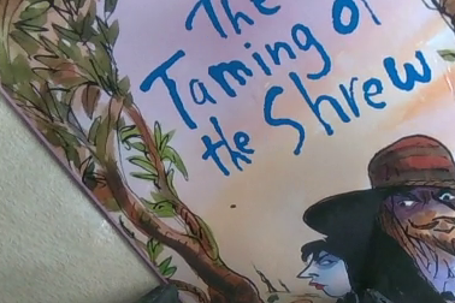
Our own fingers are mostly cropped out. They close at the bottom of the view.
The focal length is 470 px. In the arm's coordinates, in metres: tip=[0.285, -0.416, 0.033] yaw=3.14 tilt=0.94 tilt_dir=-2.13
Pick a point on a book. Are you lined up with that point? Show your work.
Book: pixel (265, 99)
Spot straight below the gripper: (266, 299)
Offset right in the picture: about -0.015 m
Offset up in the picture: about 0.057 m
Picture right, in the arm's axes = (cos(yaw), sin(yaw)) = (cos(3.14), sin(3.14)) = (-1.000, 0.002)
Picture up, in the arm's axes = (-sin(yaw), cos(yaw)) = (-0.002, -1.000)
Move = offset right * picture right + offset up * picture up = -0.015 * (-1.000, 0.002) + 0.057 * (-0.002, -1.000) = (0.015, -0.057) m
New position = tip + move = (0.285, -0.416) + (0.015, -0.057) = (0.300, -0.473) m
Distance to move = sqrt(0.015^2 + (-0.057)^2) = 0.059 m
Lined up (within 0.02 m)? 0.059 >= 0.02, so no
